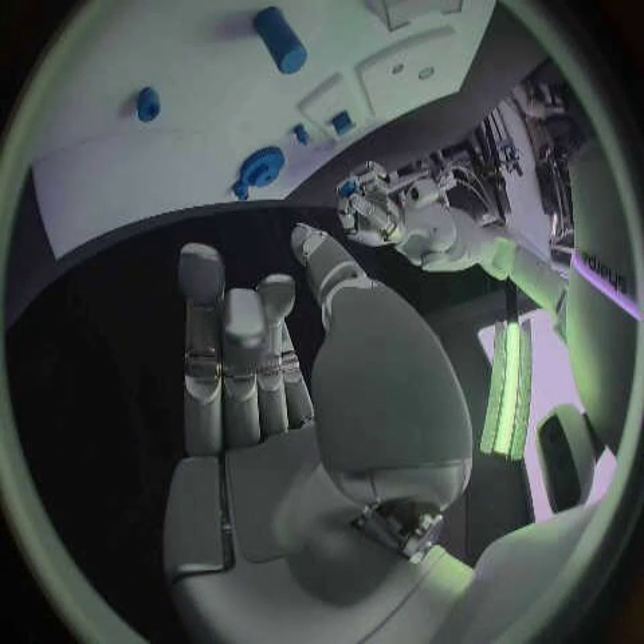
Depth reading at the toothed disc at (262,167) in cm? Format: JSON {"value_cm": 19.0}
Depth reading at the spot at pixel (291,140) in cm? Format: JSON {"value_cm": 18.6}
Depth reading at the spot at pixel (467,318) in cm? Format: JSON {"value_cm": 236.8}
